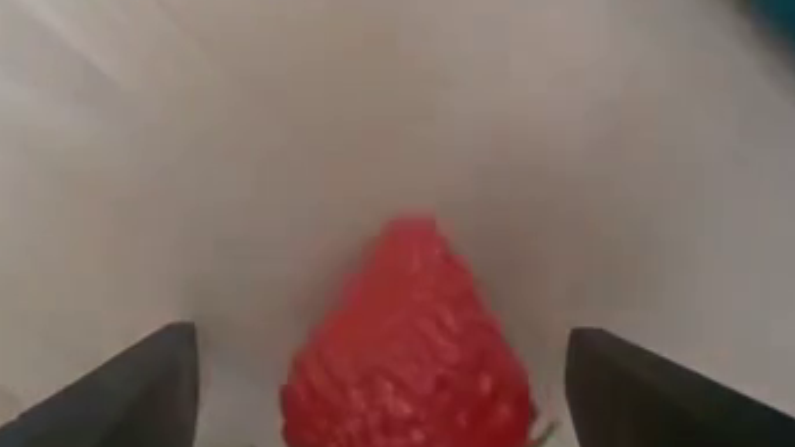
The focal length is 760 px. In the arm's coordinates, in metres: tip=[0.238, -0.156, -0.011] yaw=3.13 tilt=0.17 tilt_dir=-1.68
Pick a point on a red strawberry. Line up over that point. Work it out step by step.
Red strawberry: at (409, 406)
Going straight down, the gripper lands at: (393, 374)
Error right in the image: about 0.000 m
Error up in the image: about 0.002 m
Image right, in the arm's axes = (cos(yaw), sin(yaw)) = (cos(3.13), sin(3.13)) = (-1.000, 0.012)
Image up, in the arm's axes = (-sin(yaw), cos(yaw)) = (-0.012, -1.000)
Move = error right * image right + error up * image up = 0.000 * (-1.000, 0.012) + 0.002 * (-0.012, -1.000) = (0.000, -0.002) m
Target = tip + move = (0.238, -0.156) + (0.000, -0.002) = (0.238, -0.158) m
Distance to move = sqrt(0.000^2 + (-0.002)^2) = 0.002 m
Lined up before moving (within 0.02 m)? 0.002 < 0.02, so yes
